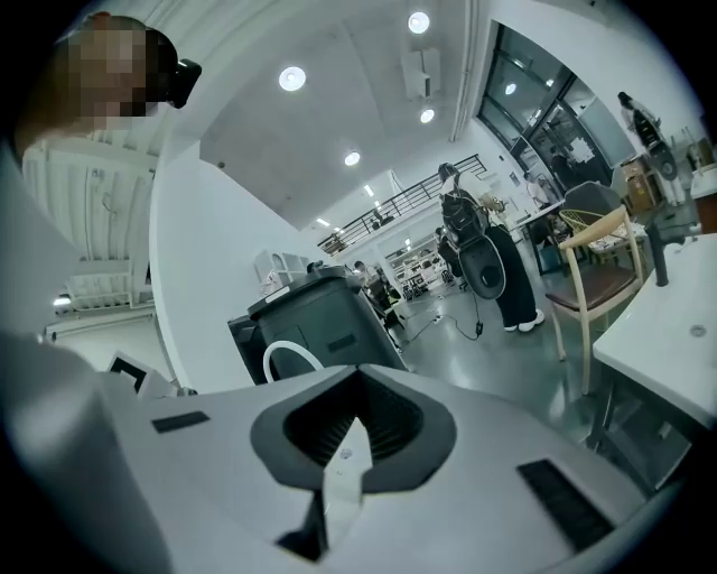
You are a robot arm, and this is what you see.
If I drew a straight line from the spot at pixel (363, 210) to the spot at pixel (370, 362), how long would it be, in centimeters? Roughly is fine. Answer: 595 centimeters
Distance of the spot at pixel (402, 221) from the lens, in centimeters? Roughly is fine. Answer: 513 centimeters
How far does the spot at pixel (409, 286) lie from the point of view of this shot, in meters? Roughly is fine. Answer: 5.13 meters
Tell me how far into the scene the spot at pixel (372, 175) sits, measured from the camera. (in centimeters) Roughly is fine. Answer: 520 centimeters
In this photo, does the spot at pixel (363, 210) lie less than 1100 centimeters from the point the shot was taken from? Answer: yes
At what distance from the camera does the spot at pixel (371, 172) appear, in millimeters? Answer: 5088 millimeters
